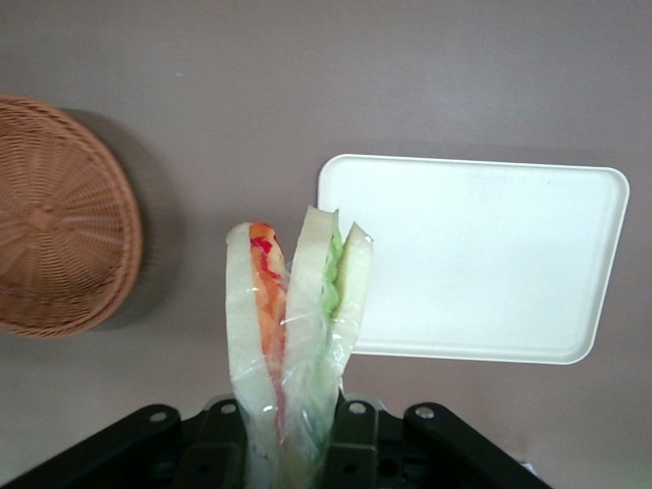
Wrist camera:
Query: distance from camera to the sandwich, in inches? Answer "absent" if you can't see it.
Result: 5.1 inches.
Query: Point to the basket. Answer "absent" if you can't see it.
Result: [61, 218]
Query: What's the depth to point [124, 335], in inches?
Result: 21.9 inches.
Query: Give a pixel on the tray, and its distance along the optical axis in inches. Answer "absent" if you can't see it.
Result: [474, 260], 20.1 inches
